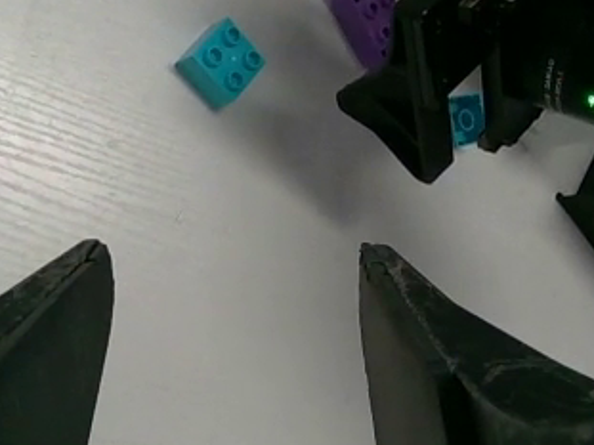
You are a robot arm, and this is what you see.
dist the point at (426, 371) to the point at (262, 155) (mm)	322
dist the point at (371, 39) to the point at (228, 358) (mm)	197
dist the point at (237, 8) to the point at (342, 436) (mm)	243
greater camera distance (the point at (237, 8), the point at (426, 371))	point at (237, 8)
proximity winner the point at (371, 39) vs the point at (170, 71)	point at (170, 71)
